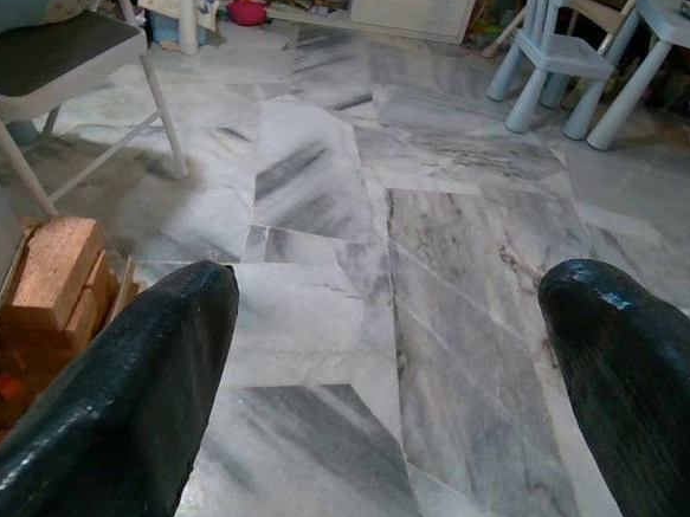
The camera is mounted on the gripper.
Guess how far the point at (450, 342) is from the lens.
106.7 centimeters.
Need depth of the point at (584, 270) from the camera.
9.1 centimeters.
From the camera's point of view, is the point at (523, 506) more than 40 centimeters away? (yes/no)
Yes.
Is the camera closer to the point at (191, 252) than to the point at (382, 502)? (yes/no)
No.
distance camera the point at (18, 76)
82.3 centimeters.
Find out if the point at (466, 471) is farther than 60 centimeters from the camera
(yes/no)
Yes.
